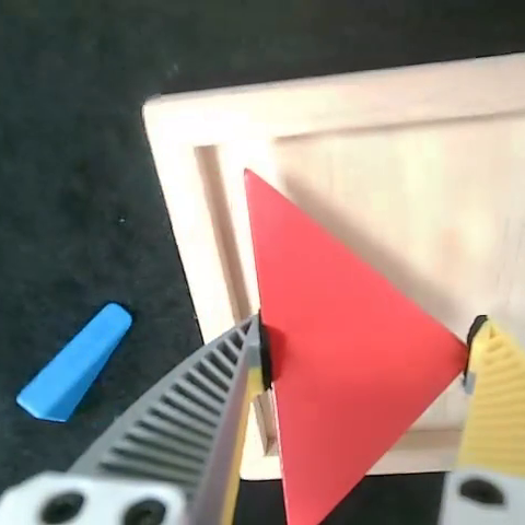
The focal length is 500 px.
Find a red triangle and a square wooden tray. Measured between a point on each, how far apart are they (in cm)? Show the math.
Red triangle: pixel (363, 360), depth ≈ 11.4 cm
Square wooden tray: pixel (499, 183), depth ≈ 11.6 cm
Offset in the image plane ≈ 5.2 cm
Depth offset = 11.6 - 11.4 = 0.2 cm
Distance = sqrt(offset in the image plane^2 + depth offset^2) = sqrt(5.2^2 + 0.2^2) = 5.2 cm
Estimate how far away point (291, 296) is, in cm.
11.0
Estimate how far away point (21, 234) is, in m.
0.13
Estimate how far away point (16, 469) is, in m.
0.17
